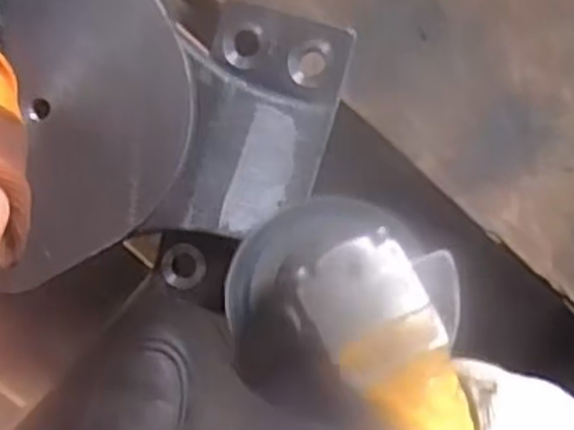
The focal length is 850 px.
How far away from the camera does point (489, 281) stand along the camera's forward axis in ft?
1.64

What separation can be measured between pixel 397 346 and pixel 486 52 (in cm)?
23.9

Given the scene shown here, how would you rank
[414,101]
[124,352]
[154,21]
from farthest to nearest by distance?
[124,352], [414,101], [154,21]

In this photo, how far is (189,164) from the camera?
0.39m

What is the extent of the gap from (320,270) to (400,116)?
189mm

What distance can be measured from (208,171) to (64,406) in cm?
19.9

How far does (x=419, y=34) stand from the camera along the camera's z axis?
1.601ft

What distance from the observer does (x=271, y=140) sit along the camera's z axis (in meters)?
0.40

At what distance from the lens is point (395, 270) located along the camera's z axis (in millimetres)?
323

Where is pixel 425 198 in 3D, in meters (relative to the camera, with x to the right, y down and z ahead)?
(0.077, -0.008, 0.494)

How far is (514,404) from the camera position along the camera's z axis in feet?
1.06

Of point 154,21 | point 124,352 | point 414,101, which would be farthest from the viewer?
point 124,352

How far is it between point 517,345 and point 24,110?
0.30m

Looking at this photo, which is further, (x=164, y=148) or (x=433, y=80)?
(x=433, y=80)

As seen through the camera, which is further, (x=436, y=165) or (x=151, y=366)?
(x=151, y=366)

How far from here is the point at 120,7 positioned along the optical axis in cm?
38.1

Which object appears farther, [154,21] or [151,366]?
[151,366]

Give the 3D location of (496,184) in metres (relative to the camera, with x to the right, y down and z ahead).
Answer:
(0.118, -0.016, 0.500)

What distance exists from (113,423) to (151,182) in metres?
0.22

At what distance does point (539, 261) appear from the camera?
1.649 ft

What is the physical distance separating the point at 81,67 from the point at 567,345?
31.5 centimetres

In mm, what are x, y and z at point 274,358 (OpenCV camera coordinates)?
(-6, 66, 392)

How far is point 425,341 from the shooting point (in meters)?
0.32
